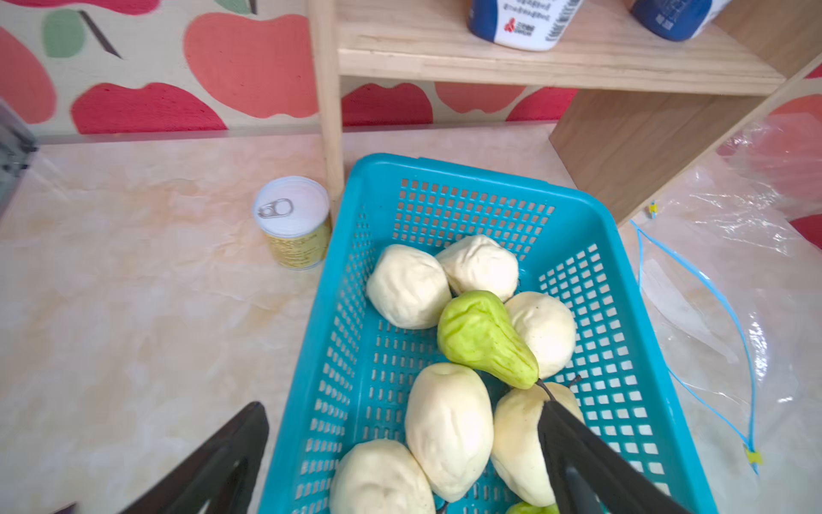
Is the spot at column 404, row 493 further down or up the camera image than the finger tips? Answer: down
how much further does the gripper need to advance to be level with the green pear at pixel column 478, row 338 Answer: ~11.4cm
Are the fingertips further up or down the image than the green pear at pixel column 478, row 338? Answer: down
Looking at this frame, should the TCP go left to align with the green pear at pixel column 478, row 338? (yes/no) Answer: no
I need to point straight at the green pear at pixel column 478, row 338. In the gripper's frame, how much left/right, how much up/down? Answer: 5.8cm to the right / 7.4cm down
